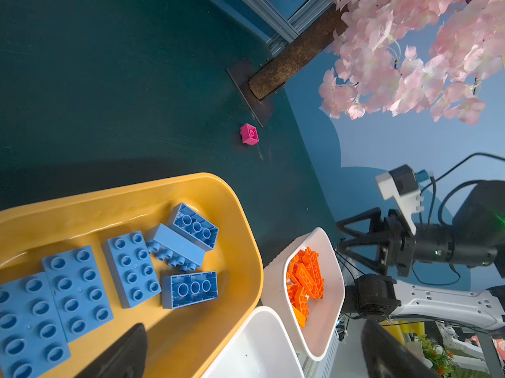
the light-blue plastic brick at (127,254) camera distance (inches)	8
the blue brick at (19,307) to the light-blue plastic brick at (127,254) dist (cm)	7
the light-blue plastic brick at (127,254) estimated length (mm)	61
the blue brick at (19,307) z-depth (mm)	144
